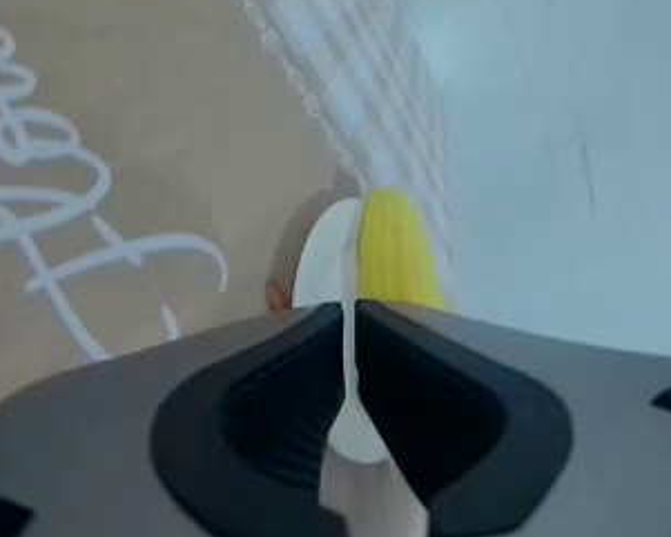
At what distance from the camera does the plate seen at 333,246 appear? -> 201 mm
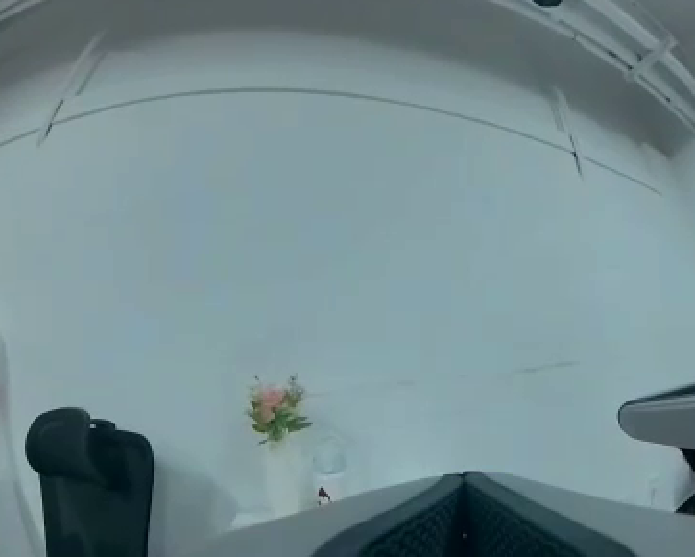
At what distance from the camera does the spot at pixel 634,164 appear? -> 1249 mm
